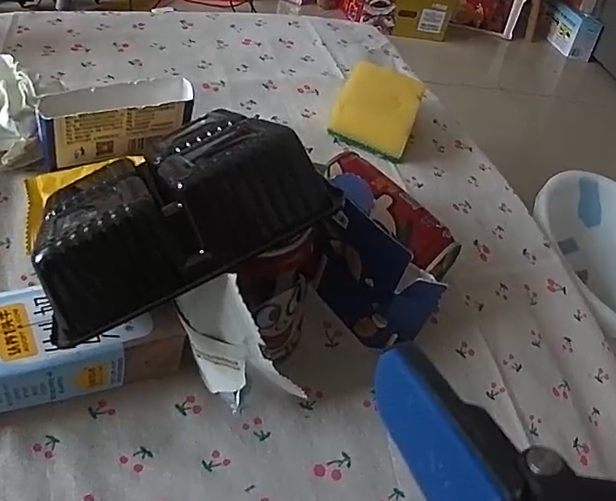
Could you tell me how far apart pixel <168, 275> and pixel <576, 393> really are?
26.7 cm
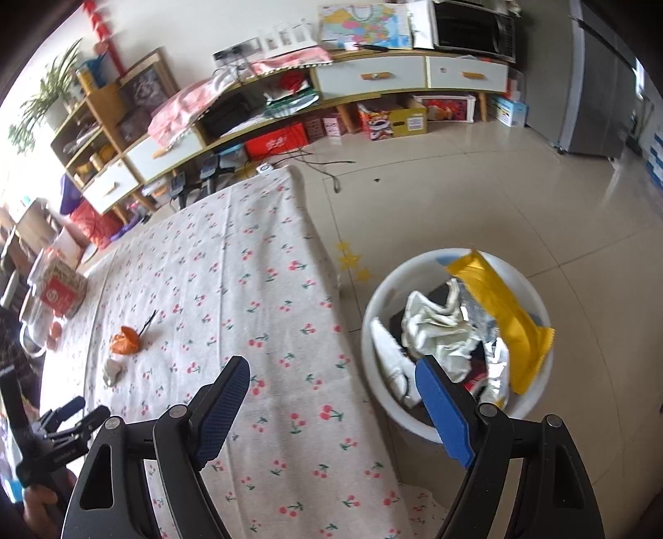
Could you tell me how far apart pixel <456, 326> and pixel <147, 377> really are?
32.6 cm
